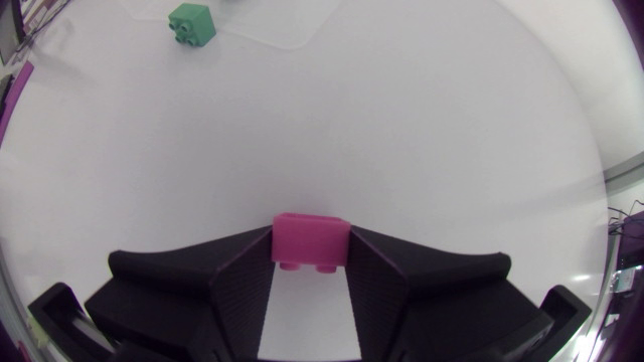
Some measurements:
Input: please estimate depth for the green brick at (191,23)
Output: 125 millimetres
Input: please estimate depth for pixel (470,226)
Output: 129 millimetres
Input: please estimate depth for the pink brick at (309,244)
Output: 90 millimetres
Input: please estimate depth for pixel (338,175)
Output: 131 millimetres
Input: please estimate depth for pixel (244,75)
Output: 145 millimetres
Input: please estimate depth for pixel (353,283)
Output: 78 millimetres
